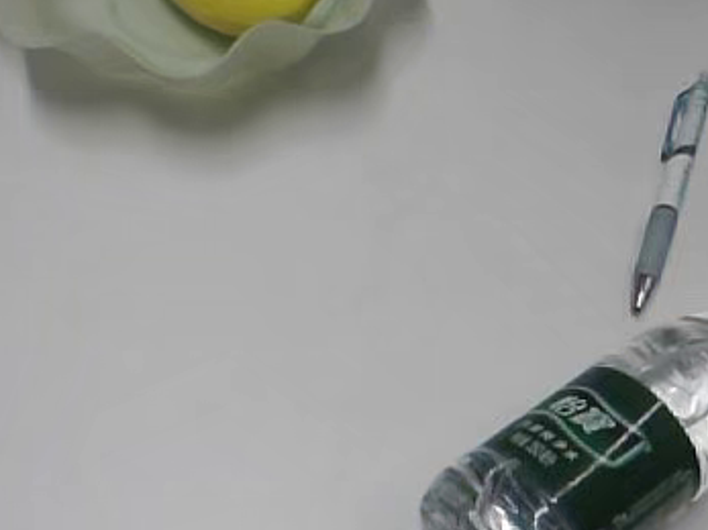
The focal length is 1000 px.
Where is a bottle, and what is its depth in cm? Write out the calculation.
Location: (629, 443)
Edges: (584, 373), (688, 501)
Size in pixels = √((688 - 584)² + (501 - 373)²) = 165 px
Physical size ≈ 5.5 cm
Depth = focal length · physical size / size in pixels = 1000 · 5.5 / 165 = 33.3 cm
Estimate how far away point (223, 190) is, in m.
0.442
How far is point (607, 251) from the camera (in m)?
0.434
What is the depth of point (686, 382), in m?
0.343
